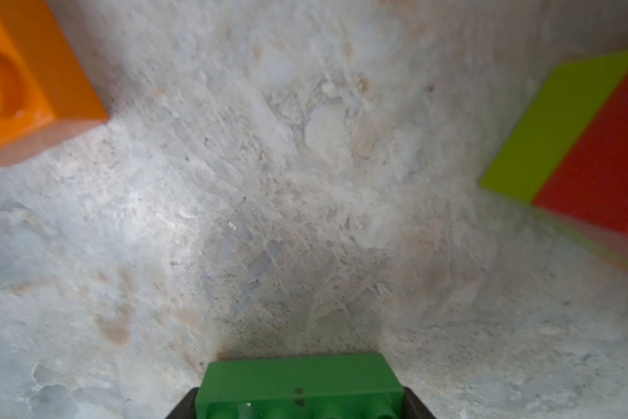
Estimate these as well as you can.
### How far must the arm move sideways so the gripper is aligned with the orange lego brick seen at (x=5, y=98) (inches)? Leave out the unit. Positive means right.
-2.2

